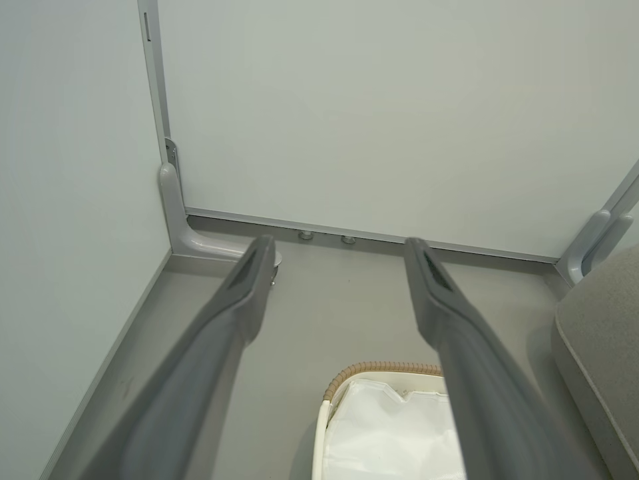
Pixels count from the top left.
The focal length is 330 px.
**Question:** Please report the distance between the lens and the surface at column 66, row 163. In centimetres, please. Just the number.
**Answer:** 32.1

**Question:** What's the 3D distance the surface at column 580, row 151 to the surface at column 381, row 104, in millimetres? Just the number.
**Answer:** 427

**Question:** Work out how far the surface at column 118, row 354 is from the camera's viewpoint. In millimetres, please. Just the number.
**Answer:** 546

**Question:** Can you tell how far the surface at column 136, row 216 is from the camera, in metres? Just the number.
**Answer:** 0.481

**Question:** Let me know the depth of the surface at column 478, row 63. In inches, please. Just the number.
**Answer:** 20.6

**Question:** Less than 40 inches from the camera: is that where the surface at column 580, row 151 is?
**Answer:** yes

